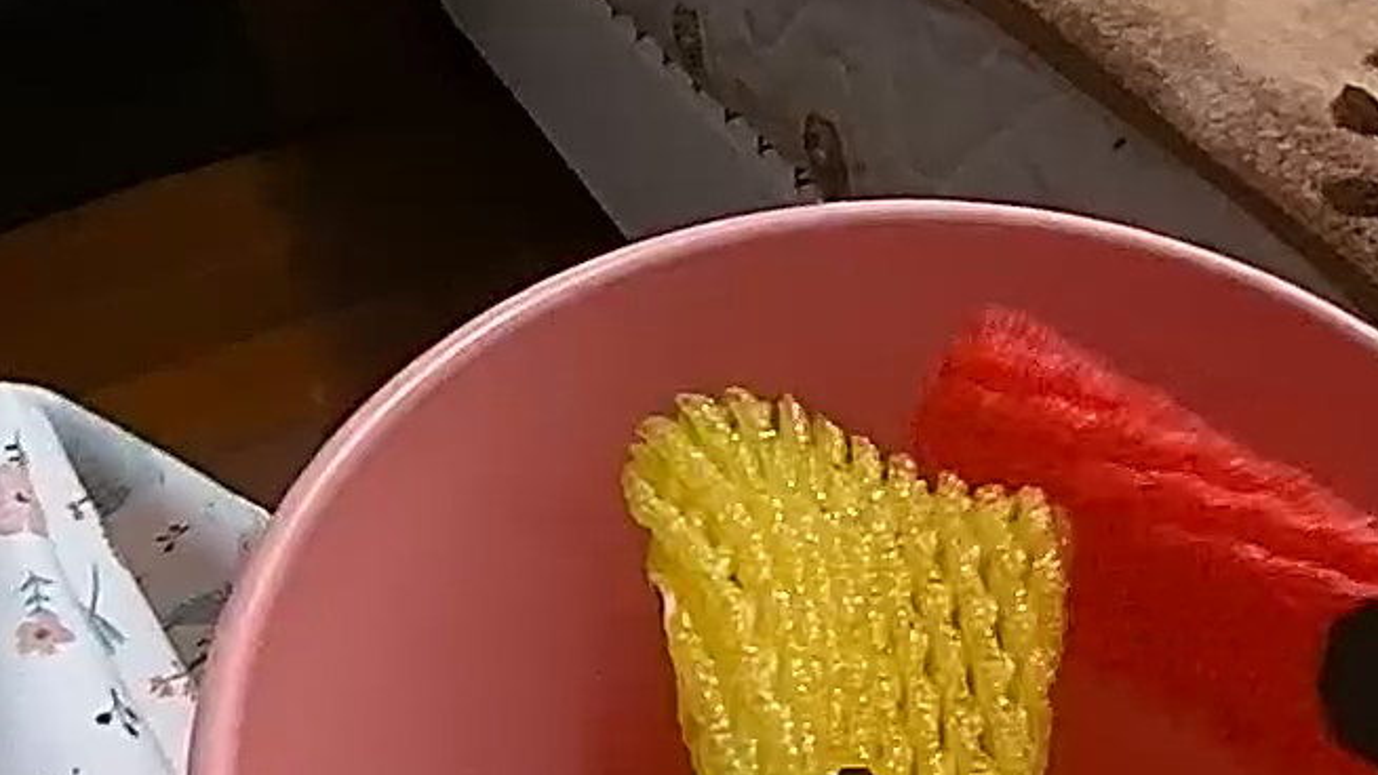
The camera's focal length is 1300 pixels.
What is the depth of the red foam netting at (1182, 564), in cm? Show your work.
Actual span: about 3.4 cm
Opposite edges: (1120, 675), (1247, 451)
Span in the image = sqrt((1247 - 1120)^2 + (675 - 451)^2) = 257 px
Distance from the camera = focal length * actual span / span in the image = 1300 * 3.4 / 257 = 17.2 cm
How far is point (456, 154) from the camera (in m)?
1.20
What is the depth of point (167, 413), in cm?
96.2
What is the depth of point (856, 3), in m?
0.56
